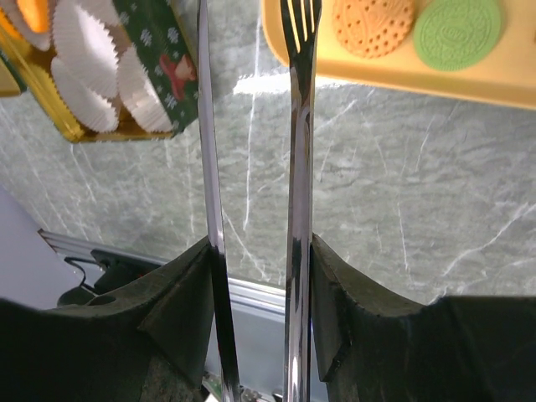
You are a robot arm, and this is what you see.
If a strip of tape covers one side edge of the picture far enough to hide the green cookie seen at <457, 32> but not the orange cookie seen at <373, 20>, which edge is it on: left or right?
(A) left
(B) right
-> B
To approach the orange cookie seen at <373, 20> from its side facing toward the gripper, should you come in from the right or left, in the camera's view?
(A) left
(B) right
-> A
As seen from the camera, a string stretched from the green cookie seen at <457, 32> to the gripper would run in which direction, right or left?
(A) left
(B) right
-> A
